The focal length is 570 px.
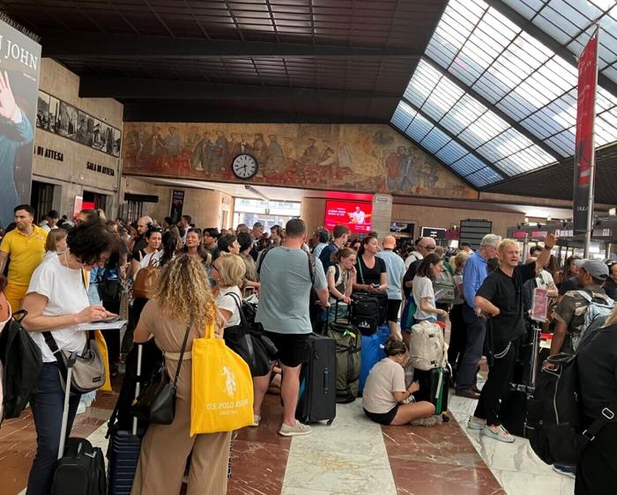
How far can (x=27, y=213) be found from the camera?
584cm

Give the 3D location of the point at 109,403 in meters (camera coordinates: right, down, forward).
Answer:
(-1.85, 1.46, 5.33)

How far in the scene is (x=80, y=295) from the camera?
9.90ft

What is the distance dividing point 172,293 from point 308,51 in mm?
15439

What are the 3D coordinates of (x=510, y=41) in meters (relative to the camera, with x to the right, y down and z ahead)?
(5.59, -5.68, 15.83)

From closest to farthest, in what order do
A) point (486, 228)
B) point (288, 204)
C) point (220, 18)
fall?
point (220, 18)
point (486, 228)
point (288, 204)

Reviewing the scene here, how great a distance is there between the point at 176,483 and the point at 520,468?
9.52ft

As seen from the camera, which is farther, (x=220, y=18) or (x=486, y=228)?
(x=486, y=228)

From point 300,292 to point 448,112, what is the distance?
19.7 m

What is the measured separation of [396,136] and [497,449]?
888 inches

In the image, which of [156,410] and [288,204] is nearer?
[156,410]

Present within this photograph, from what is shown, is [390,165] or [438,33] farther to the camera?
[390,165]

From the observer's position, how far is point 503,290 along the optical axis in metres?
5.16

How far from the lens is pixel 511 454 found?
16.0ft

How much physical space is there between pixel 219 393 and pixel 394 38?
15328mm

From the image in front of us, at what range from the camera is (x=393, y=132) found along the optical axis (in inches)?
1040

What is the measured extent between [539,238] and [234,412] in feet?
43.0

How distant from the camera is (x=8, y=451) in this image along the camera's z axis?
160 inches

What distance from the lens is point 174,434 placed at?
9.66 feet

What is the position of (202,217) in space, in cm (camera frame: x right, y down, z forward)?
(-578, -166, 3119)

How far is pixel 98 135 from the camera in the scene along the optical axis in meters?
22.6

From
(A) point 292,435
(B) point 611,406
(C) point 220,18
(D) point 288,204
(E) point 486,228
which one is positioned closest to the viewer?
(B) point 611,406

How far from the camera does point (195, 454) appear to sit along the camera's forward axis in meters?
2.98
